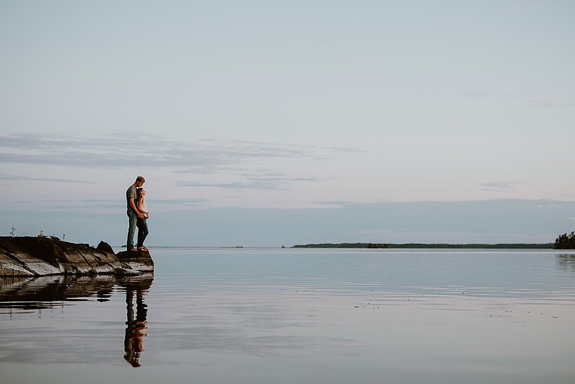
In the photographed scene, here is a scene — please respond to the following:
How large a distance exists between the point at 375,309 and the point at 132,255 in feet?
68.2

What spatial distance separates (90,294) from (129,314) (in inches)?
226

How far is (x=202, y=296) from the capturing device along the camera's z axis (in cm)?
1877

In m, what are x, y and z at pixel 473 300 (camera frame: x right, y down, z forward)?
(4.93, 2.88, 17.86)

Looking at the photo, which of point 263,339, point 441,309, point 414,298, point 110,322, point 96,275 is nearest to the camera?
point 263,339

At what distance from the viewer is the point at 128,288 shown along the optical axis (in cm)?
2223

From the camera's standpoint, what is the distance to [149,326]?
11.5m

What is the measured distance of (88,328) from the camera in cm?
1120

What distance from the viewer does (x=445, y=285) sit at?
2453 cm

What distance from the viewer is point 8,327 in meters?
11.1

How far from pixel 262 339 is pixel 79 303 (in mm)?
7369

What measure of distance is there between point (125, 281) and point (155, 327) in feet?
54.3

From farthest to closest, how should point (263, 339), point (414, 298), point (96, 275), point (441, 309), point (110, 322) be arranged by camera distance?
1. point (96, 275)
2. point (414, 298)
3. point (441, 309)
4. point (110, 322)
5. point (263, 339)

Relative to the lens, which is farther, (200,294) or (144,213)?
(144,213)

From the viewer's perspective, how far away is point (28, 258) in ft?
96.9

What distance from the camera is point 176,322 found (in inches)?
477

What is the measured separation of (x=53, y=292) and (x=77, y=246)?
13705mm

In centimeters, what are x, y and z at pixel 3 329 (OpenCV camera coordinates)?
(-458, 221, 1088)

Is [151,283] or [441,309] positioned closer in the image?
[441,309]

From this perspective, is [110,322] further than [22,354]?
Yes

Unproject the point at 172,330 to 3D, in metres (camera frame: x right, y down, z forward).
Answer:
(-1.89, 2.26, 11.05)

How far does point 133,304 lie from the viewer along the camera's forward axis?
1591cm

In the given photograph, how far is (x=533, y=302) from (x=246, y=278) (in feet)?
48.6
